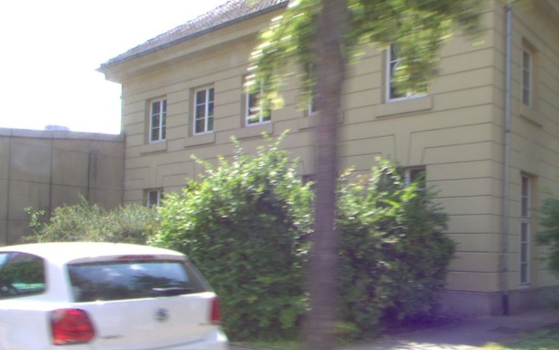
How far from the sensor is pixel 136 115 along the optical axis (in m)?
22.0

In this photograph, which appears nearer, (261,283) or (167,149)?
(261,283)

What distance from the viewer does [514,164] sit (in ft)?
42.1

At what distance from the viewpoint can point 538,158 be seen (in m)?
14.0

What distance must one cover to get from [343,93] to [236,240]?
19.0 feet

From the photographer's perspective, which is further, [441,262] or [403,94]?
[441,262]

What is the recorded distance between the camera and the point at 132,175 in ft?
71.4

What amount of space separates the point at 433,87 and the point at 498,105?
782 cm

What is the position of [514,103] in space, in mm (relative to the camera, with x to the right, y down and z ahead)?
(5505, -1623, 12999)

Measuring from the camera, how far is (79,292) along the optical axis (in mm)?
4226

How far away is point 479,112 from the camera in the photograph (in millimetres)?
12291

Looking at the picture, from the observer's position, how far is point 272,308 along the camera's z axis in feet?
27.3

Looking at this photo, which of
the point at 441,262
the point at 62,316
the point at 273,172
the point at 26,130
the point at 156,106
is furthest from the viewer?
the point at 156,106

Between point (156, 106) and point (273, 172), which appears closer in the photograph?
point (273, 172)

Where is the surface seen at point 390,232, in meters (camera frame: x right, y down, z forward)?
(1.97, 0.97, 9.85)

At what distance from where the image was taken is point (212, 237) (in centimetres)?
940

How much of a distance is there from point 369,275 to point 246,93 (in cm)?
539

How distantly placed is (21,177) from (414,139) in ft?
43.0

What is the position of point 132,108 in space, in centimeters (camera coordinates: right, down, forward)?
(-537, -232, 2217)

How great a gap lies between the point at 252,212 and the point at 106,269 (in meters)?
4.71

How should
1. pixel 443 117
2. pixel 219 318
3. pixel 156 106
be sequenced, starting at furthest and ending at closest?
pixel 156 106 → pixel 443 117 → pixel 219 318

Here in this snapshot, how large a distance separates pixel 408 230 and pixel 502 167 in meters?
3.94

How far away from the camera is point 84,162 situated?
2105 cm
